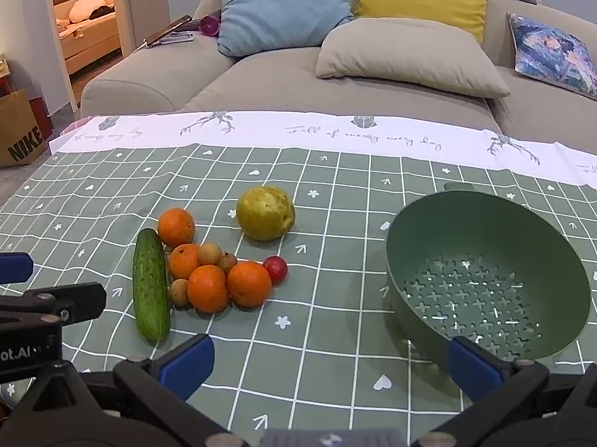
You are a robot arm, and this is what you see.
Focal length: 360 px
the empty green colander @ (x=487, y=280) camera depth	37.3 cm
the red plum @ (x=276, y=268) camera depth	35.6 cm
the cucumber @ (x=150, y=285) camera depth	32.0 cm
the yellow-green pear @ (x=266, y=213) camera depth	37.3 cm
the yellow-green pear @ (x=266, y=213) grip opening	6.5 cm
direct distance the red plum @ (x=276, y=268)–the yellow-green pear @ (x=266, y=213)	6.1 cm
